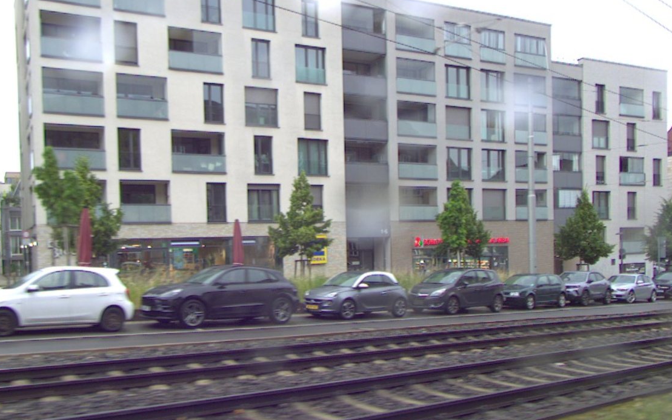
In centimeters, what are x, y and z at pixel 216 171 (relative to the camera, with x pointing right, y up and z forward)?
(-726, 226, 3559)

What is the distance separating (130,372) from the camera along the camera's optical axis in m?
8.31

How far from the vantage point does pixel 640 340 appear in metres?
12.7

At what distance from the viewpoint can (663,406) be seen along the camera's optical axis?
21.0 feet

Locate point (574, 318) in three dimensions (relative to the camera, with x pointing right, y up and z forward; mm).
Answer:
(6662, -2983, 17668)

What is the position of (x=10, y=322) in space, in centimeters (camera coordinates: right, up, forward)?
(-716, -234, 1221)

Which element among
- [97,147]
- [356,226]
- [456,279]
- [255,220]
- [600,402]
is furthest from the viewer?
[356,226]

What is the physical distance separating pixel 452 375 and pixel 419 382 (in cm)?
70

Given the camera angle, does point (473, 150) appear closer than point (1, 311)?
No

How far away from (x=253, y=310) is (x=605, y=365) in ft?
28.1

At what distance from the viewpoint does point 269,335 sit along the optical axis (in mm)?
11690

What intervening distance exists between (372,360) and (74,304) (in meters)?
7.46

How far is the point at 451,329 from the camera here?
13.8 m

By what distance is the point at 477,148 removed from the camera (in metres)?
47.0

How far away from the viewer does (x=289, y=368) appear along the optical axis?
28.2 ft

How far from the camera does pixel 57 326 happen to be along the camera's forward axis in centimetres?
1358

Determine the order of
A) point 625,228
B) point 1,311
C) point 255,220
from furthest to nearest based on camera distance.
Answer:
point 625,228 → point 255,220 → point 1,311

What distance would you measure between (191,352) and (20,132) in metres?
33.7

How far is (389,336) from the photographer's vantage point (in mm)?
12486

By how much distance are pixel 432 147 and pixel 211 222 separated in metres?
18.0

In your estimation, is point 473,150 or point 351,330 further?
point 473,150

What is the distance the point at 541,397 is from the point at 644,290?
29.8m

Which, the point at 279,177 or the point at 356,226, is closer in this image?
the point at 279,177
